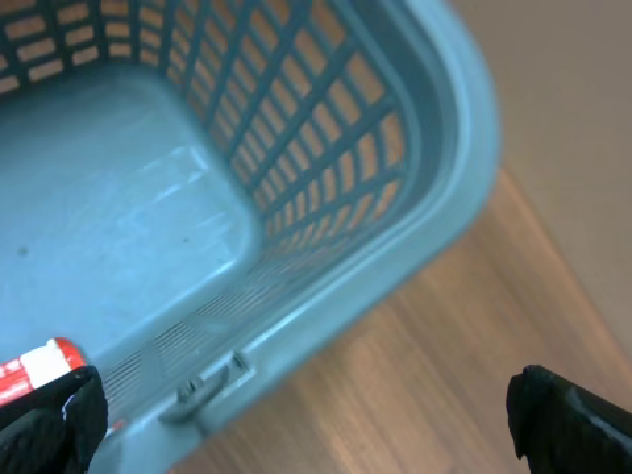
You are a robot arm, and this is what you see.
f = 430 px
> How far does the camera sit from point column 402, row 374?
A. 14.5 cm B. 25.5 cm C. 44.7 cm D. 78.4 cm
C
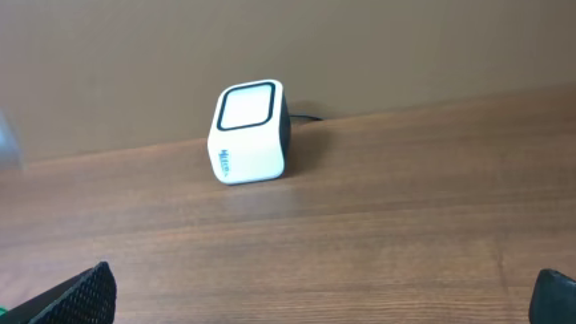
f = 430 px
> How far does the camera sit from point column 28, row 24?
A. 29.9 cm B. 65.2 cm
B
